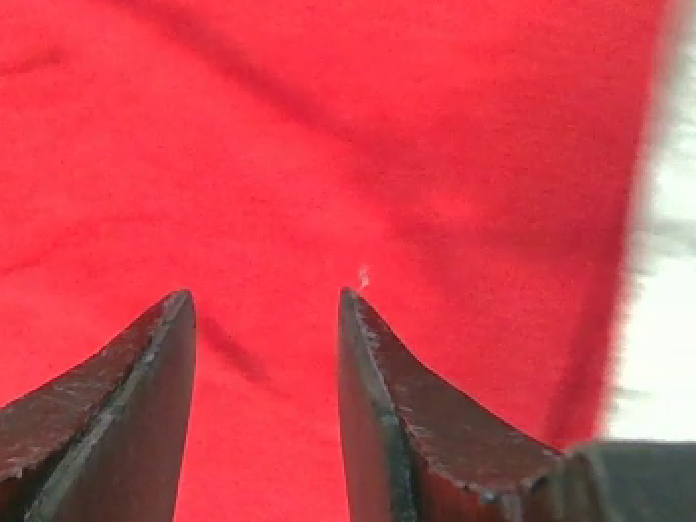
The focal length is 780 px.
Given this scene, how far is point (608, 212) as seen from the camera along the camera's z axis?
0.181 meters

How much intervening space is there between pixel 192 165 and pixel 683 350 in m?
0.129

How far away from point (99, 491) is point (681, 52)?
0.144m

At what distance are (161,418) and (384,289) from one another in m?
0.094

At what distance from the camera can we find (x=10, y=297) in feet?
0.772

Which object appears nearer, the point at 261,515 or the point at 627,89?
the point at 627,89

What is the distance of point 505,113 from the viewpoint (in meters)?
0.176

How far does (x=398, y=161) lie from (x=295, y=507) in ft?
0.376

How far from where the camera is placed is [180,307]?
0.455 ft

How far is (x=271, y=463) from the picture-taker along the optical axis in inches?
9.23

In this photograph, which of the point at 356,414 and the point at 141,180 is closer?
the point at 356,414

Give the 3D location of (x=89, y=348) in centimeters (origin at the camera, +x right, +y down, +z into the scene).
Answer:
(-8.0, 2.7, 23.6)

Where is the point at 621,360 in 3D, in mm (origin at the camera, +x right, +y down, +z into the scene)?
(66, 24, 195)

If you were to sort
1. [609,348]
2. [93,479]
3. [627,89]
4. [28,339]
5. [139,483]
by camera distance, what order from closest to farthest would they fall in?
[93,479] < [139,483] < [627,89] < [609,348] < [28,339]

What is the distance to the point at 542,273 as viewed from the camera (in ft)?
0.622

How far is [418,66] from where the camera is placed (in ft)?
0.577

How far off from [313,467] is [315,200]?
0.084 meters

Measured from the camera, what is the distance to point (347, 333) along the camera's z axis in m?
0.128

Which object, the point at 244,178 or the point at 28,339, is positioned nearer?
the point at 244,178

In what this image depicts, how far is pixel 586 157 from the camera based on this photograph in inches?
6.95

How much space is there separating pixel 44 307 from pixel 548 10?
0.166 meters

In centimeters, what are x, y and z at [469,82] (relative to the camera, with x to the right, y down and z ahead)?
(2.7, -4.0, 17.5)

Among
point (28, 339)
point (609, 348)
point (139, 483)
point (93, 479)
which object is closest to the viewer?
point (93, 479)
